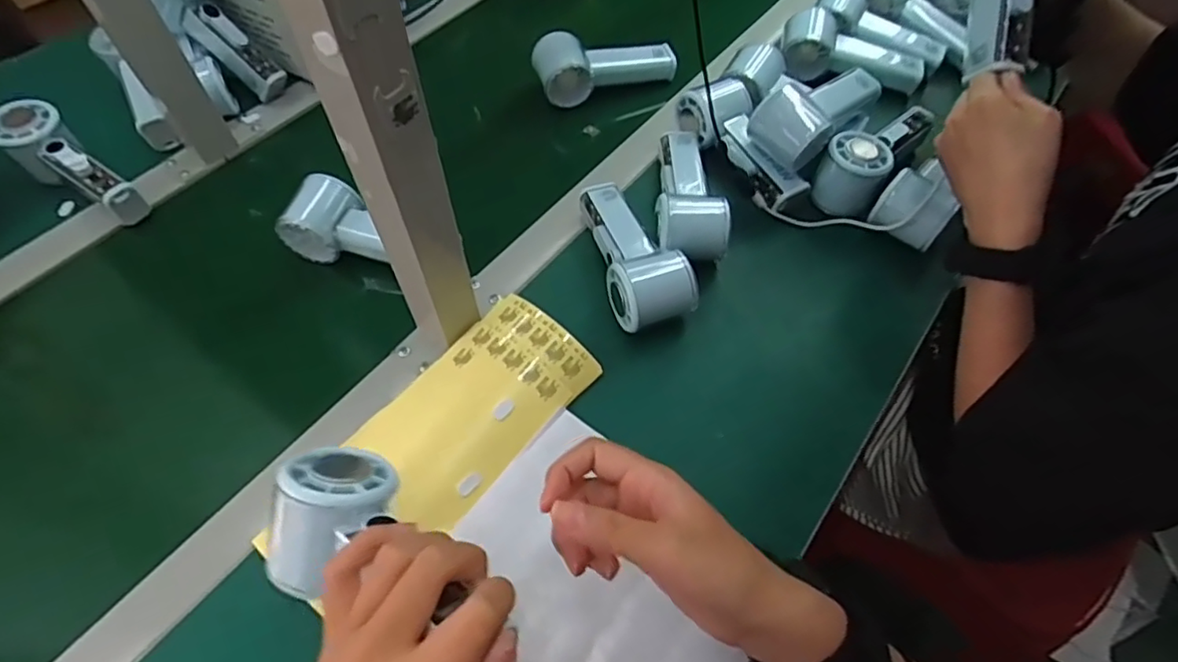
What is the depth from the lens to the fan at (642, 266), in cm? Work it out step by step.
Opposite edges: (611, 184), (657, 323)
Actual span across the line of sight ≈ 12.7 cm
Span in pixels = sqrt((657 - 611)^2 + (323 - 184)^2) = 146 px
Focal length ≈ 610 px
Depth = focal length * actual span / span in pixels = 610 * 12.7 / 146 = 53.1 cm
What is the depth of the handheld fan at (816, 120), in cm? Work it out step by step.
Opposite edges: (763, 151), (861, 69)
Actual span across the line of sight ≈ 12.0 cm
Span in pixels = sqrt((861 - 763)^2 + (151 - 69)^2) = 128 px
Depth = focal length * actual span / span in pixels = 610 * 12.0 / 128 = 57.2 cm
